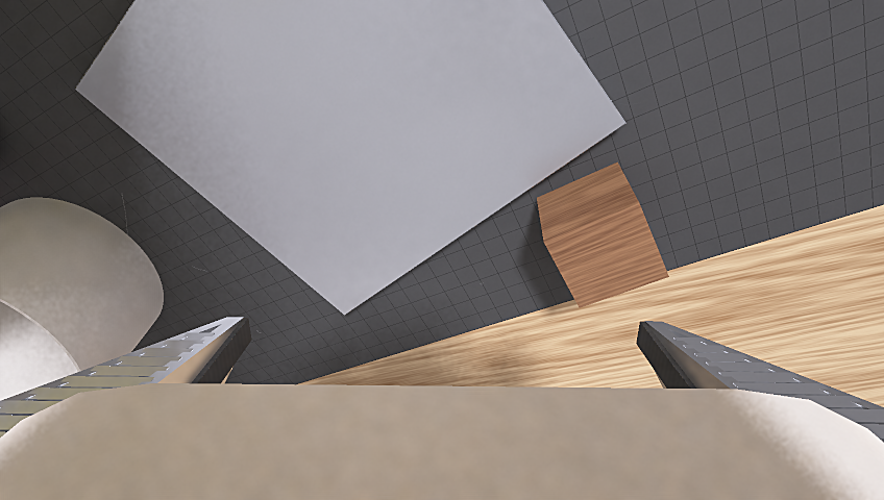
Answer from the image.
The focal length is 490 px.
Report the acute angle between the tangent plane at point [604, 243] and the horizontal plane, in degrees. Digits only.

0

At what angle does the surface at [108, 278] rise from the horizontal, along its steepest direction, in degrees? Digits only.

88

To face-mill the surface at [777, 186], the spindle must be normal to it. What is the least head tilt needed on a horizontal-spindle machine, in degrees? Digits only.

90

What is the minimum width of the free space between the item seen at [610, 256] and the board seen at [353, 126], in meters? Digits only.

0.009

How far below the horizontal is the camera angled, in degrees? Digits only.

56

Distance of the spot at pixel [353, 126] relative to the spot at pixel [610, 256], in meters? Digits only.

0.119

